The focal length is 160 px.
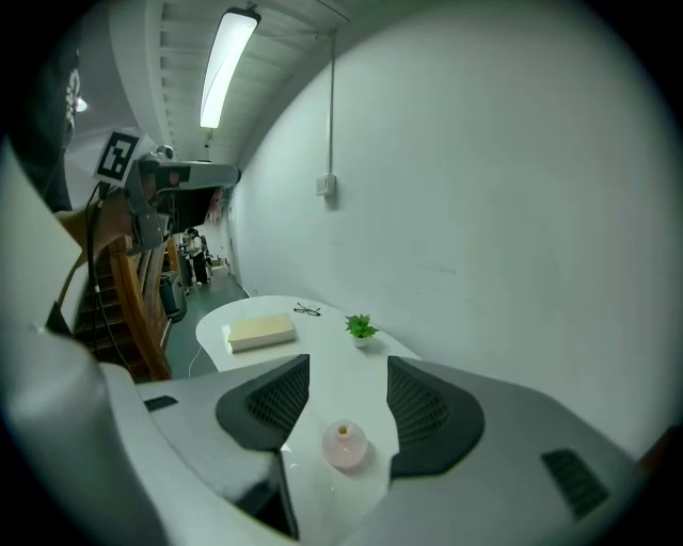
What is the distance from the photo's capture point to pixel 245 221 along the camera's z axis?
2038 millimetres

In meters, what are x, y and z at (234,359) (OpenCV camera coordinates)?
(-0.339, 0.265, 0.412)

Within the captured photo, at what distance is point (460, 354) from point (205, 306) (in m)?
3.602

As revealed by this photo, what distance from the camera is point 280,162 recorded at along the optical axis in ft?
3.421

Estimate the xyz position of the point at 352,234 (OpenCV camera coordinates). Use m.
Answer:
(0.041, -0.169, 0.645)

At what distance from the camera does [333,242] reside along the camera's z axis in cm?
73.8

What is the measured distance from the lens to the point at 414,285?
485mm

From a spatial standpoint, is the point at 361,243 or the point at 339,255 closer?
the point at 361,243

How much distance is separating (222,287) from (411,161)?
4505 millimetres

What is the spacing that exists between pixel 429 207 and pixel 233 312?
3.146 ft

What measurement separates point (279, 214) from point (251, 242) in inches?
41.23

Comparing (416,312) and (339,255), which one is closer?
(416,312)

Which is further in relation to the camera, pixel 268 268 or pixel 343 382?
pixel 268 268

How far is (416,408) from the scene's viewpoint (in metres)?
0.070

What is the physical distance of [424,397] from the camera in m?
0.067

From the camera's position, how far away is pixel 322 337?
1.844ft

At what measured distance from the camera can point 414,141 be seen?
0.390m

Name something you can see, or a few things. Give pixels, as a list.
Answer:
- container (344, 445)
